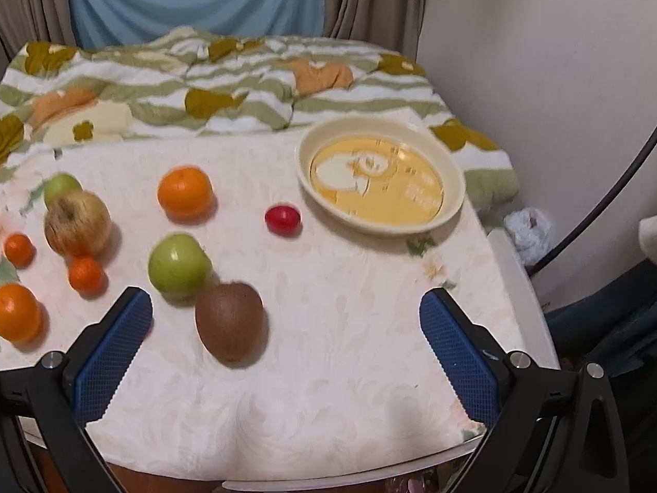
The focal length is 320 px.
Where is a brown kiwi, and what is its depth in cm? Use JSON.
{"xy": [227, 311], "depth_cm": 21.7}
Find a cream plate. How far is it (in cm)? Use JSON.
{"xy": [383, 176], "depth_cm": 37.0}
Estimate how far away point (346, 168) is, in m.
0.379
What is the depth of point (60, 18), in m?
1.053
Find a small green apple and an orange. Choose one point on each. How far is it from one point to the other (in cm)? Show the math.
Small green apple: pixel (61, 182), depth ≈ 29.7 cm
Orange: pixel (184, 192), depth ≈ 30.1 cm
Difference across the image ≈ 15.8 cm
Depth difference = 30.1 - 29.7 = 0.4 cm
Straight-line distance = √(difference across the image² + depth difference²) = √(15.8² + 0.4²) = 15.8 cm
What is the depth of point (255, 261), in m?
0.294
